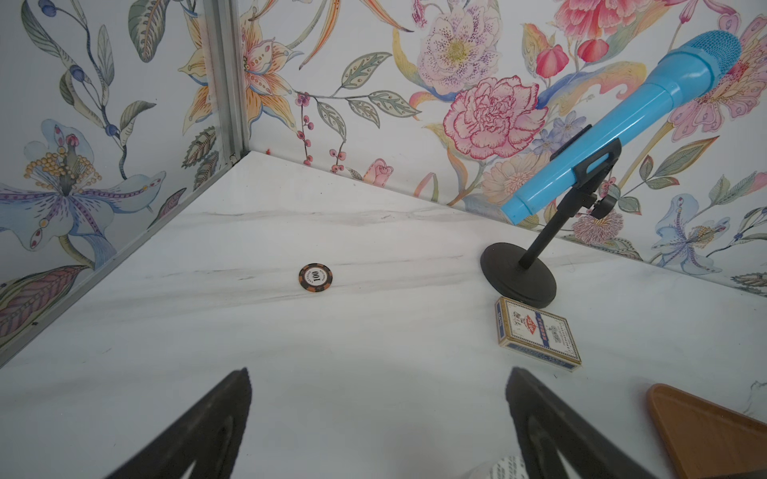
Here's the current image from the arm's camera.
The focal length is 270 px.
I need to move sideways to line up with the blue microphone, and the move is 0.277 metres right.
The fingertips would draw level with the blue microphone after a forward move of 0.213 metres.
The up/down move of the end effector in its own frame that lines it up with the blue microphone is 0.100 metres up.
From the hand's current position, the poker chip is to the left.
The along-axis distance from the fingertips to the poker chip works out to 0.208 metres.
